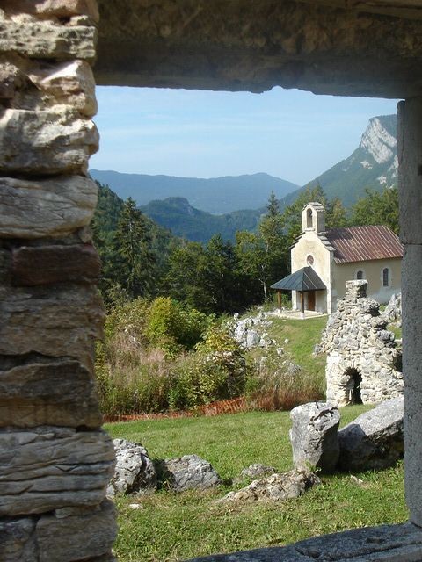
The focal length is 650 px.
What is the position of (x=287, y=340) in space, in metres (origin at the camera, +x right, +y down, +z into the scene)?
(2.67, 2.06, 22.66)

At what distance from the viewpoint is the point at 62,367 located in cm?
213

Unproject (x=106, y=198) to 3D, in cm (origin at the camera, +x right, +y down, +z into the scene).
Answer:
(-822, -655, 5156)

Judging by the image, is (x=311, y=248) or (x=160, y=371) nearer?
(x=160, y=371)

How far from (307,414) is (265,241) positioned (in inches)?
1344

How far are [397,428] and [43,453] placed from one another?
566cm

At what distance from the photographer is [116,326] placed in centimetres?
1717

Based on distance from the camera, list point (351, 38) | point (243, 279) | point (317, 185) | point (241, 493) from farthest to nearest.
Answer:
point (317, 185), point (243, 279), point (241, 493), point (351, 38)

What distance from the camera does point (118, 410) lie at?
12820 millimetres

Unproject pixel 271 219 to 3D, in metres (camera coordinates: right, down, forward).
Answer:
(4.07, -4.19, 44.22)

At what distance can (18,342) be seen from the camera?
6.86ft

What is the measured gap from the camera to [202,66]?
9.38ft

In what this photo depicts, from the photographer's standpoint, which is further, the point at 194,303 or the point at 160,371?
the point at 194,303

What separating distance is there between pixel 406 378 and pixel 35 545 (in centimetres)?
225

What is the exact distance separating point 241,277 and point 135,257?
242 inches

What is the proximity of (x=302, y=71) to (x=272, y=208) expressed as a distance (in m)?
44.3

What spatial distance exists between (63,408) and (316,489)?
4.38 metres

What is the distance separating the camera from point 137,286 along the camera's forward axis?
37.8 m

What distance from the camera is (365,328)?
503 inches

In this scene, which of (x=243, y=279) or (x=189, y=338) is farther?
(x=243, y=279)

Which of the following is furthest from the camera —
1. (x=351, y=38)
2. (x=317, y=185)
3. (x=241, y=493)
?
(x=317, y=185)

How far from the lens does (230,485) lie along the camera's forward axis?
6.55 metres

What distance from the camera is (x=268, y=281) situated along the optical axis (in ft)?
123
